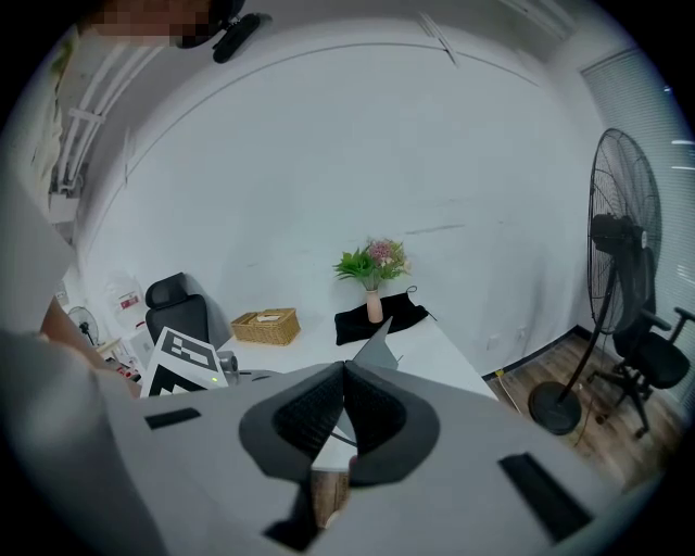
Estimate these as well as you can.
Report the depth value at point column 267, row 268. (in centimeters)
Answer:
70.3cm
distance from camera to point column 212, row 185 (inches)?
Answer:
23.6in
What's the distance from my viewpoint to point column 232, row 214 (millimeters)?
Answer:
641mm
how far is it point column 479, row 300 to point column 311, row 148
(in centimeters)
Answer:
105.9cm
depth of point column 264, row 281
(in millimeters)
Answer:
720mm
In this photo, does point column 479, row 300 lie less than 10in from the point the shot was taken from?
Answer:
No
